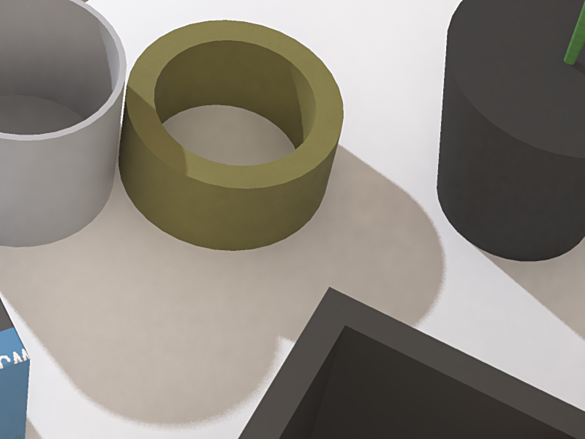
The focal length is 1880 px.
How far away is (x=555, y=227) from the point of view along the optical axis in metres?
0.872

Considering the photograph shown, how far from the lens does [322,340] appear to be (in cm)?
71.4

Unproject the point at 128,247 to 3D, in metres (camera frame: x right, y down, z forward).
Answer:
(-0.076, 0.013, 0.874)

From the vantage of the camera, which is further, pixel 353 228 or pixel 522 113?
pixel 353 228

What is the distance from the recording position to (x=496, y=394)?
27.98 inches

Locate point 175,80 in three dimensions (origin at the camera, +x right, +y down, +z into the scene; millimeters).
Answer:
(-56, -67, 901)

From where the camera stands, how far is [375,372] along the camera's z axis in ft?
2.403

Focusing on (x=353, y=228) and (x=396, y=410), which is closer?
(x=396, y=410)

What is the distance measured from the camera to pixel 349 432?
771 mm

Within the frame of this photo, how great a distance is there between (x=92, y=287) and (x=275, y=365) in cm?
9.1

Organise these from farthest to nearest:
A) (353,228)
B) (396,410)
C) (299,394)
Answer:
1. (353,228)
2. (396,410)
3. (299,394)

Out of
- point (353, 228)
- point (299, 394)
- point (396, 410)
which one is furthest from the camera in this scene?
point (353, 228)

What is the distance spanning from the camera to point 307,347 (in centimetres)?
71.1

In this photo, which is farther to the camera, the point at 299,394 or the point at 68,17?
the point at 68,17

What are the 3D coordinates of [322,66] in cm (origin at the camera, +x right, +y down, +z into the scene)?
(1.4, -7.3, 89.4)

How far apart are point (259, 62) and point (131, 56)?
0.076 m

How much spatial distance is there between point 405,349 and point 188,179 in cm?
17.0

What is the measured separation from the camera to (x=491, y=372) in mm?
716

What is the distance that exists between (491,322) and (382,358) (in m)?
0.166

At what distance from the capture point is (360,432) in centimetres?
76.8

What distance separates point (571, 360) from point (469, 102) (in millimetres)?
137

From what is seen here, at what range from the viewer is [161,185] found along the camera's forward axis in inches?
33.82

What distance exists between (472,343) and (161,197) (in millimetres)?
159
